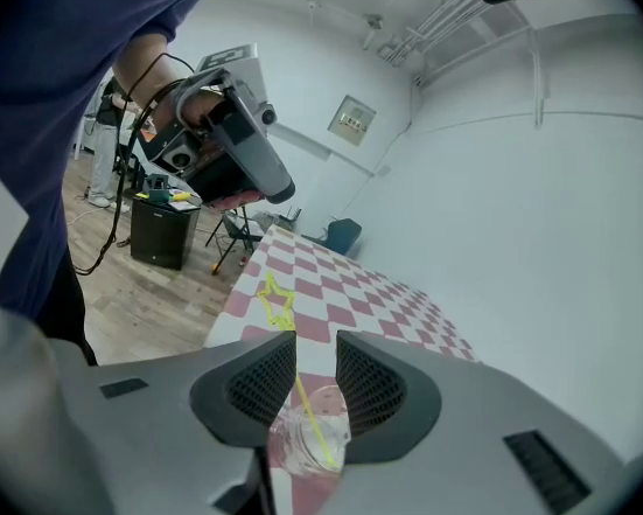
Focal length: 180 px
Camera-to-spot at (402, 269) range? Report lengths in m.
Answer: 1.31
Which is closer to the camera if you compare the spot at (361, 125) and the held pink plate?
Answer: no held pink plate visible
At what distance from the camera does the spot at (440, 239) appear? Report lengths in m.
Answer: 1.05
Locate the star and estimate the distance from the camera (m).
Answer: (274, 299), 0.38 meters
